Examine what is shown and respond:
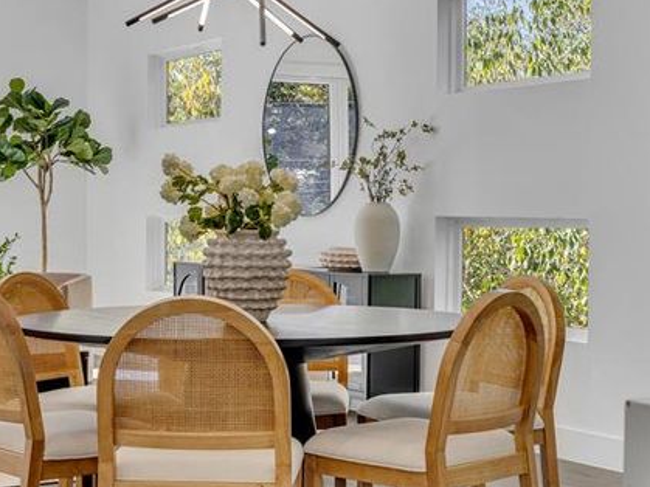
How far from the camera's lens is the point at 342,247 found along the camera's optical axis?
693cm

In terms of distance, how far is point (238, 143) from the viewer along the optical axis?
797 centimetres

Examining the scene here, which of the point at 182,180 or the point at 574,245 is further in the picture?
the point at 574,245

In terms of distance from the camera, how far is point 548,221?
225 inches

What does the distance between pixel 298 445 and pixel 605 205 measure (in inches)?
98.8

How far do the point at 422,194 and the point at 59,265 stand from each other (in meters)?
4.30

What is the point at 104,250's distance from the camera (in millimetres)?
9639

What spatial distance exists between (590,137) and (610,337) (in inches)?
32.6

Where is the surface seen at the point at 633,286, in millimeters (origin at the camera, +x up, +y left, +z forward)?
(-169, -1227, 5246)

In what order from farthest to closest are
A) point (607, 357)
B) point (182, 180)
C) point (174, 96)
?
point (174, 96)
point (607, 357)
point (182, 180)

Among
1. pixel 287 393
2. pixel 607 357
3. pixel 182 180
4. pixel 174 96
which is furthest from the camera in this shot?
pixel 174 96

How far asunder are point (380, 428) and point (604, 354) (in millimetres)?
2205

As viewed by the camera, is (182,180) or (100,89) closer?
(182,180)

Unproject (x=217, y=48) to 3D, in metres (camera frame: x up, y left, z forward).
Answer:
(1.26, 0.70, 8.39)

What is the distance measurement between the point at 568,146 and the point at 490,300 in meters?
2.57

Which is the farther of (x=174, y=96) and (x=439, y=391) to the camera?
(x=174, y=96)

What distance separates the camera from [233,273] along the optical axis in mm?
3694

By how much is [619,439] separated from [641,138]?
3.97 feet

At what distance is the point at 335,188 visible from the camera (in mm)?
7041

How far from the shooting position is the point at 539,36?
5868mm

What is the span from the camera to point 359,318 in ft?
12.9

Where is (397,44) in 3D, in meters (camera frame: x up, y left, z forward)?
(1.00, -0.36, 6.52)

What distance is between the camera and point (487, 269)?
242 inches
